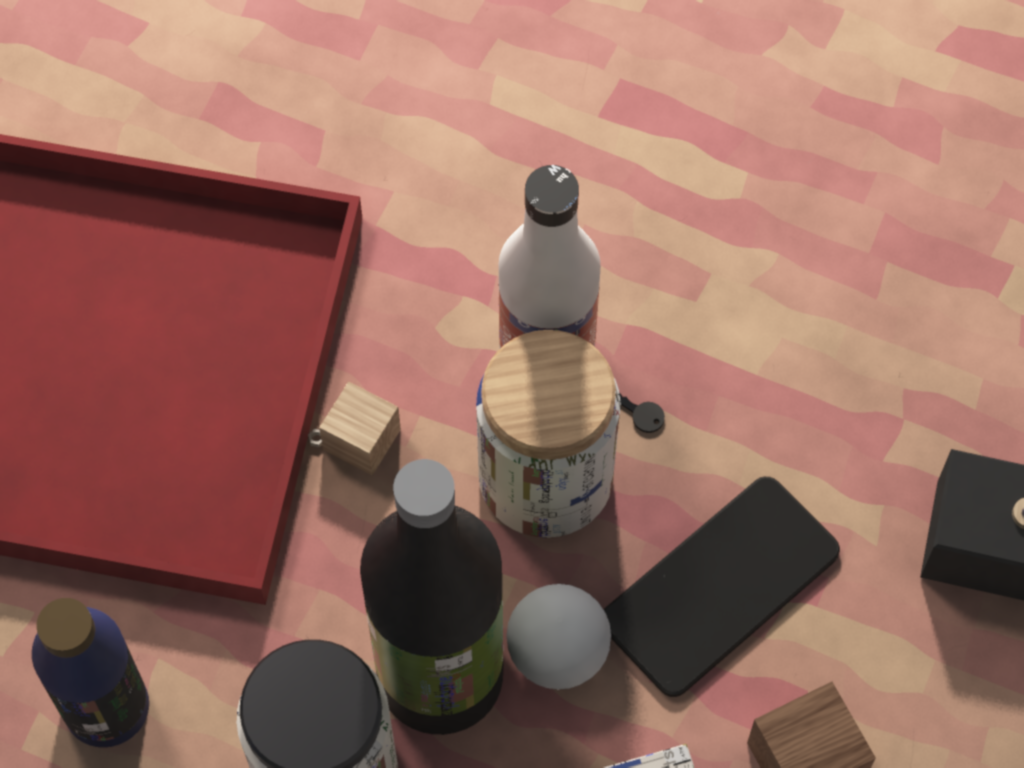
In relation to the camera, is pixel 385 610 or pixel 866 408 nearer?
pixel 385 610

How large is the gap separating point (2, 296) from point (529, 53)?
387mm

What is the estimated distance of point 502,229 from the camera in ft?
5.27

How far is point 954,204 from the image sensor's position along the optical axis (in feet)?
5.29

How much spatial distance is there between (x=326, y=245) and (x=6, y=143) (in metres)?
0.22

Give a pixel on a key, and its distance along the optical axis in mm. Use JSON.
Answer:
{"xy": [644, 414], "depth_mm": 1548}

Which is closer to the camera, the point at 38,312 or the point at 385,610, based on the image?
the point at 385,610

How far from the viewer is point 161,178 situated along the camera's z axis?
5.255 feet

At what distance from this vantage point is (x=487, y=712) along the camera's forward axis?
4.819 feet

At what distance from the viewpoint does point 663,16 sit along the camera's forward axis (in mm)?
1673

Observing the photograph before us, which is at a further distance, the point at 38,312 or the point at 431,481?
the point at 38,312

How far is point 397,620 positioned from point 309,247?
1.237ft

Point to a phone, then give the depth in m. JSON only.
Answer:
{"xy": [720, 585], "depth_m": 1.496}

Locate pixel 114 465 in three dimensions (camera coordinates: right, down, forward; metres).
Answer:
(-0.248, 0.051, 1.534)

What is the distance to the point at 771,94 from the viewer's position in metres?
1.65

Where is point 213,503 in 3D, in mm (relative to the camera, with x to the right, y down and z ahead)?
(-185, 74, 1524)

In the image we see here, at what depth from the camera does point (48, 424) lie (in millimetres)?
1546

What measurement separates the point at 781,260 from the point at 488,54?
0.25 m

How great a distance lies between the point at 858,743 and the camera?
4.635 feet
